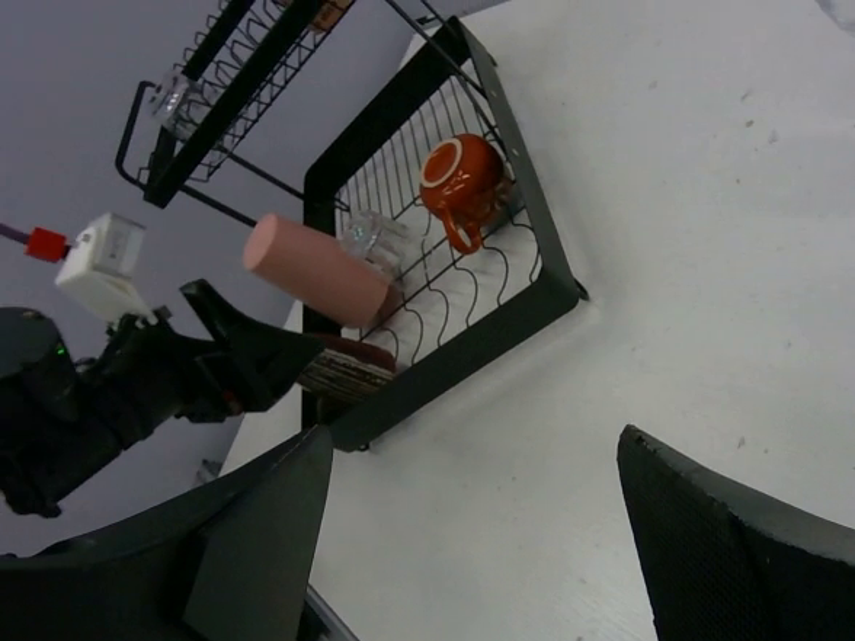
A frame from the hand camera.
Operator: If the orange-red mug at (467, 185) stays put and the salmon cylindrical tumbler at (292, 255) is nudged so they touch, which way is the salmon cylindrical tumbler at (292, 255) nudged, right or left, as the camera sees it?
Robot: Right.
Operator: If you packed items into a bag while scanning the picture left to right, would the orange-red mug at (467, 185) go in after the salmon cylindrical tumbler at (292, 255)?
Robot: Yes.
